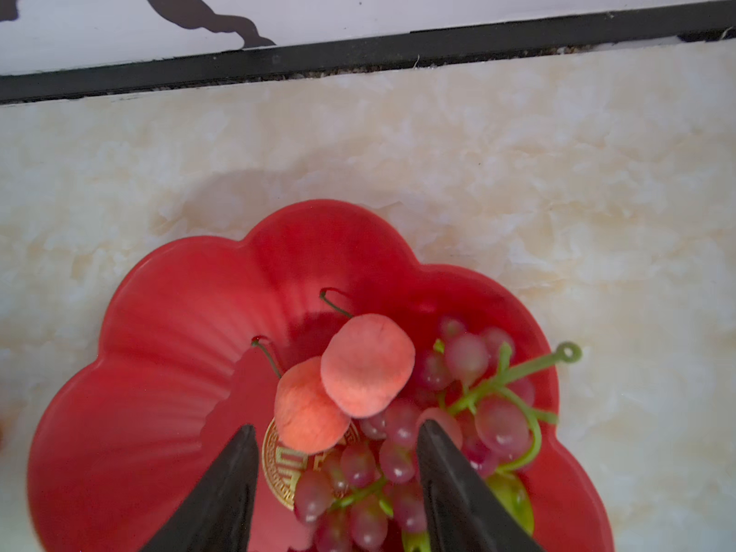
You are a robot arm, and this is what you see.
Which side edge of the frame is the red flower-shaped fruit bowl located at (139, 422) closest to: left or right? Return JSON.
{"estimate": "left"}
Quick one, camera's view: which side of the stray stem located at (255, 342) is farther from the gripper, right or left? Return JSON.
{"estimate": "left"}
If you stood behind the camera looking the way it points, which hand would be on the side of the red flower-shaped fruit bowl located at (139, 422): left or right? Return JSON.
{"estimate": "left"}
